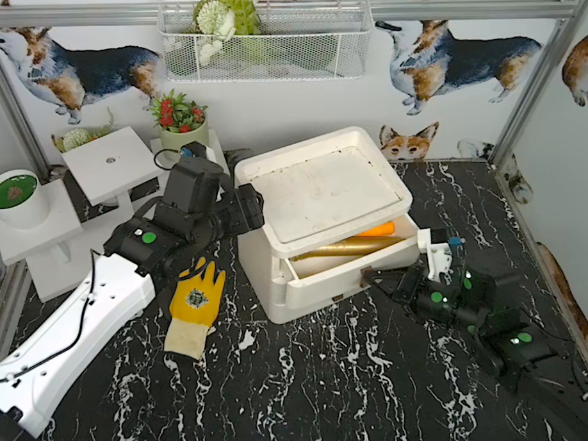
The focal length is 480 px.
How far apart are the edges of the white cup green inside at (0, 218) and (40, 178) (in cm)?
9.8
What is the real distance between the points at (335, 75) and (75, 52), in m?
0.549
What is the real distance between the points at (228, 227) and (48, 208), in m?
0.438
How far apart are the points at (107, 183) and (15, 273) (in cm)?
38.0
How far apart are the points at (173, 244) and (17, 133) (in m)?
0.794
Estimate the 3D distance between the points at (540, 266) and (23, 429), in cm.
110.6
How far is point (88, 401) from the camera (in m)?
0.861
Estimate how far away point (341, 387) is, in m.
0.877
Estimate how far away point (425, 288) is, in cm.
70.3
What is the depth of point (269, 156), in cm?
87.1
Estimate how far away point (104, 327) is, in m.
0.482
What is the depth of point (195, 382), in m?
0.886
